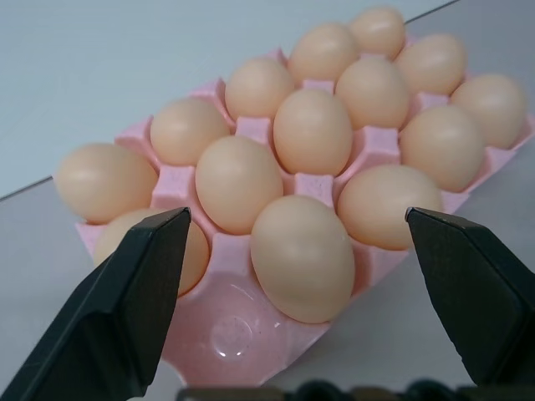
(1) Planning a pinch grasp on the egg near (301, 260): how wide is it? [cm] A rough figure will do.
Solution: About 4 cm, judging by the image.
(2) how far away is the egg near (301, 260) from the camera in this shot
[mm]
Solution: The depth is 115 mm.
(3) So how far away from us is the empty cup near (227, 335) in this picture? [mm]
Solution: Somewhere near 140 mm.
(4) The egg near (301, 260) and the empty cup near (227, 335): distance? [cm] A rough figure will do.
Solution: About 5 cm.
